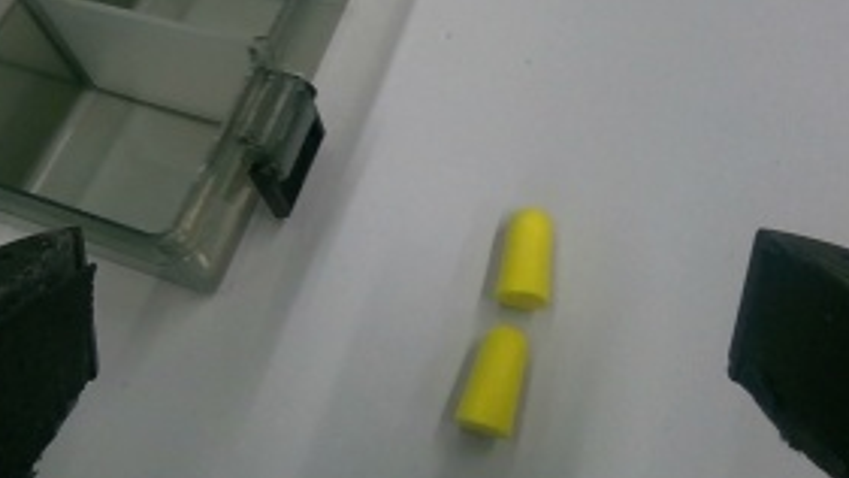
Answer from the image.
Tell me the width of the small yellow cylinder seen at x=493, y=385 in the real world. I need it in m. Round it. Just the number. 0.01
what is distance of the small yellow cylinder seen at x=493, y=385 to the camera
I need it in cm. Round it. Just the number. 15
